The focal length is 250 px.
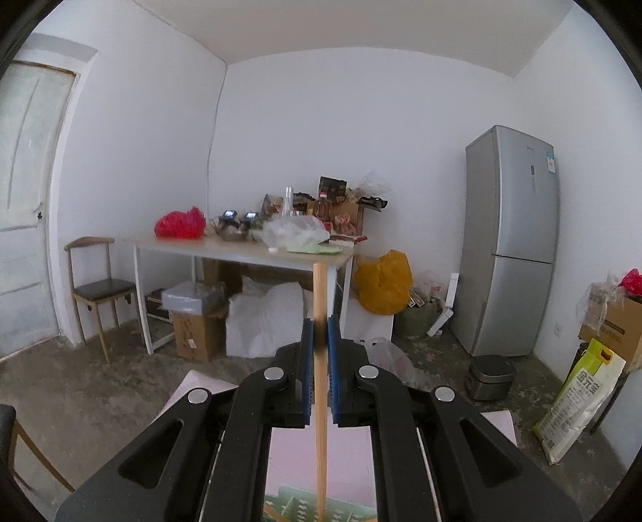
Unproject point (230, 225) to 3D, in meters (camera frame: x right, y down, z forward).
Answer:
(-0.560, -0.253, 1.493)

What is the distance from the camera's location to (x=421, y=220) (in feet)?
6.206

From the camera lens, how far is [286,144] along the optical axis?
2.069 metres

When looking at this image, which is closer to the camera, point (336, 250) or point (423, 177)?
point (336, 250)

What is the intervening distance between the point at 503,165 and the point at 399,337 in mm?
1452

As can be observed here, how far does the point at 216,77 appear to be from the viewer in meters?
1.992

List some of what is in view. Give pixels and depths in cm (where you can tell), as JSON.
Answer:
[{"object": "chair", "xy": [100, 289]}, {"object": "green basket", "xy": [297, 504]}, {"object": "white desk", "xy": [241, 249], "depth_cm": 98.3}, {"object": "grey fridge", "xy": [514, 241], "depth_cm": 122.8}]

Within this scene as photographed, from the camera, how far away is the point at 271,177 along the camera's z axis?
2.137 m

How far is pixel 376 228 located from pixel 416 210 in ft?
1.220

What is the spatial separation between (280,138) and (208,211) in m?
1.048

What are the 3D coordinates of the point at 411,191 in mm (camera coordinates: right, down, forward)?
(769, -610, 1879)

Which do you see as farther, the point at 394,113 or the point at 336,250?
the point at 394,113

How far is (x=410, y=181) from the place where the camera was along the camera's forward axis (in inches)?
73.59

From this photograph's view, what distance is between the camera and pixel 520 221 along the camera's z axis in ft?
3.924

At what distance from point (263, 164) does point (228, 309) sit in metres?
1.447

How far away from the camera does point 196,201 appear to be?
2.220 meters

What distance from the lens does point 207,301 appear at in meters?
1.262
